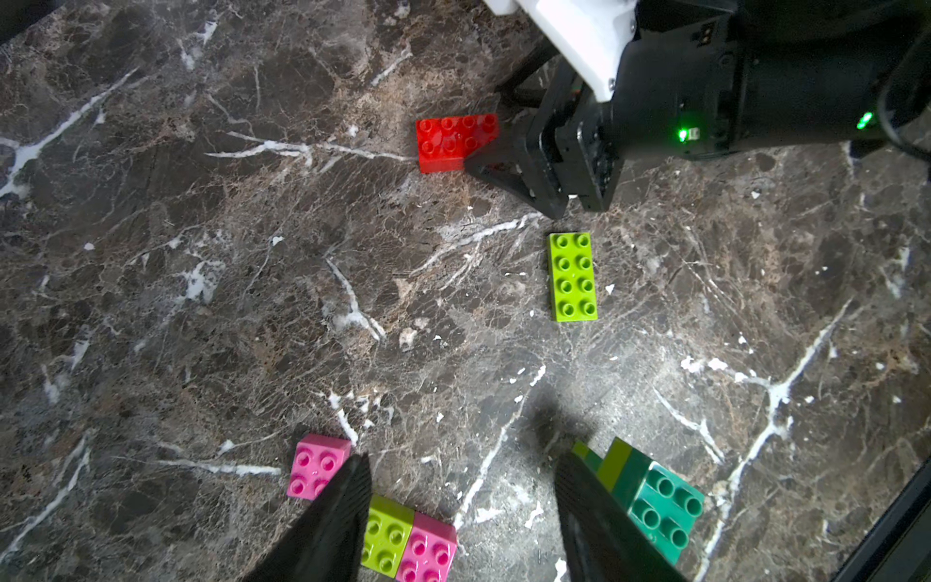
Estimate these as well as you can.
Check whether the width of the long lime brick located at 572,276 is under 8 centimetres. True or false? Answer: True
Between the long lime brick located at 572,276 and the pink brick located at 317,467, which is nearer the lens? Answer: pink brick
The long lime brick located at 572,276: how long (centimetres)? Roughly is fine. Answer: 6
